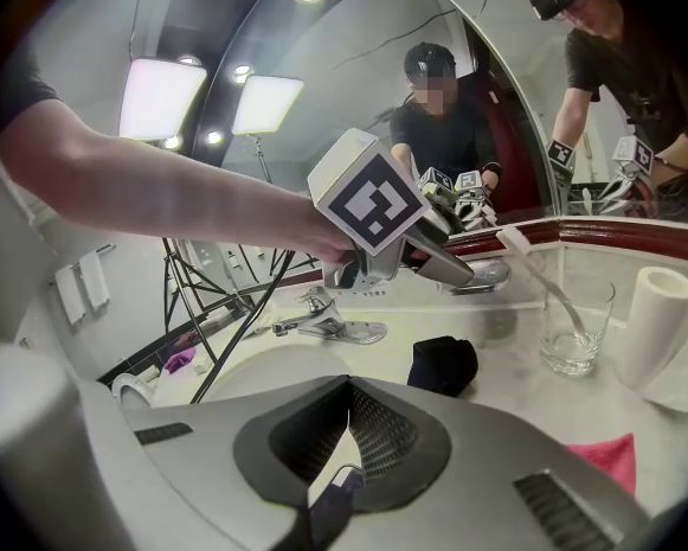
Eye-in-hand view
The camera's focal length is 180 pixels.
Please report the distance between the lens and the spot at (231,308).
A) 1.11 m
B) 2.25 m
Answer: A
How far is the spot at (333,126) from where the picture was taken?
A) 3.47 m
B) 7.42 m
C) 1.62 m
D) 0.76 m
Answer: C
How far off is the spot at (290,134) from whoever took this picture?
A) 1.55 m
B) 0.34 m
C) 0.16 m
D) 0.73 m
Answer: A
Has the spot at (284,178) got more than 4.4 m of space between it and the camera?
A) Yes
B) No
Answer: B
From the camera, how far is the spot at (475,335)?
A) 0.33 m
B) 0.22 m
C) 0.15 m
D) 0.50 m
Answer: B
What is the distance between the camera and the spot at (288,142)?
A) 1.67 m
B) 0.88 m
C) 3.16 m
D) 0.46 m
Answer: A
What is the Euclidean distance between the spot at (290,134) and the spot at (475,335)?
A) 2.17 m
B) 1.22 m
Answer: A
